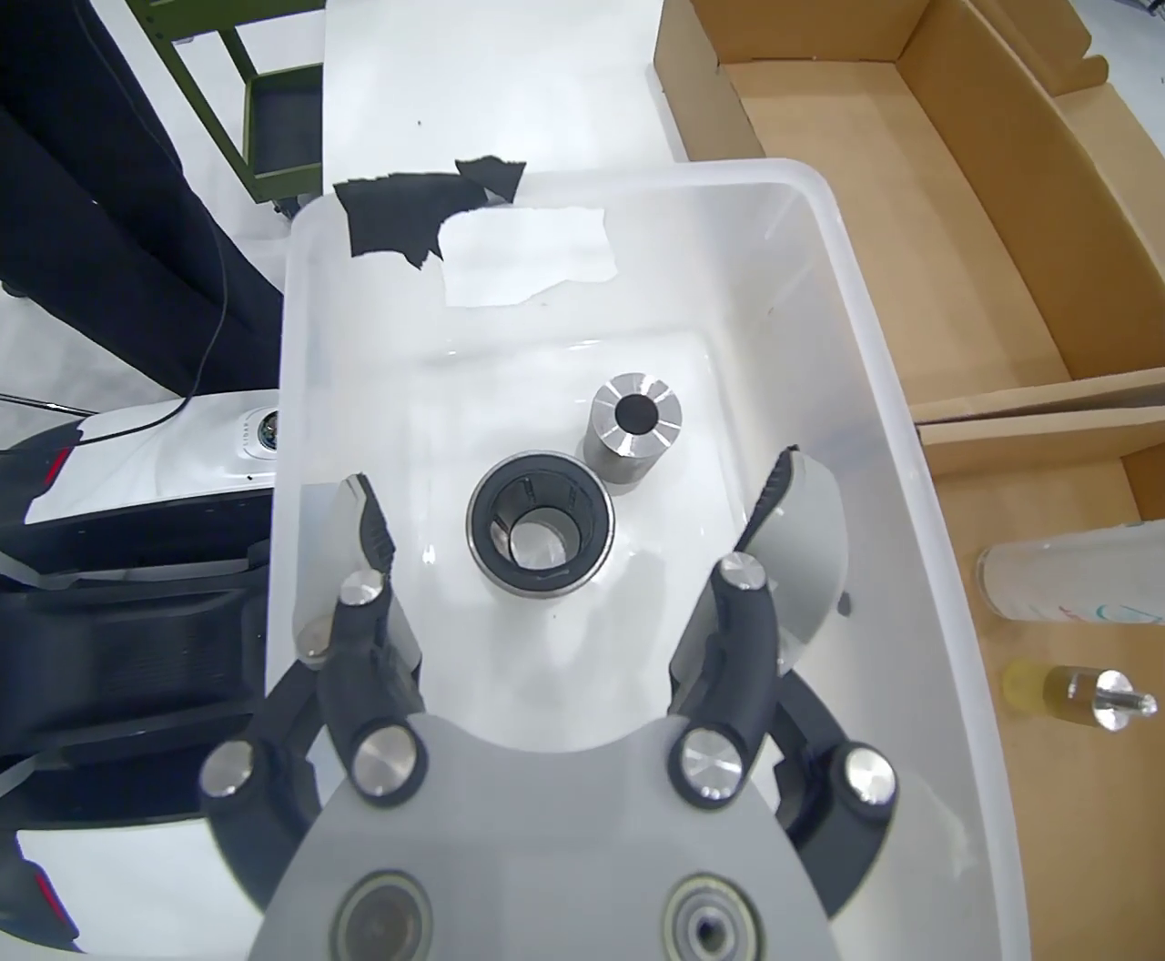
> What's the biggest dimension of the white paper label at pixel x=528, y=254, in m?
0.071 metres
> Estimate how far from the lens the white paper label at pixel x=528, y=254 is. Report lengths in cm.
18.2 centimetres
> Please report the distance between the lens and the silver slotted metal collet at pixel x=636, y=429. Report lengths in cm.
18.3 centimetres
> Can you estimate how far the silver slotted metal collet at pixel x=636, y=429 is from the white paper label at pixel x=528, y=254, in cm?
8.7 centimetres
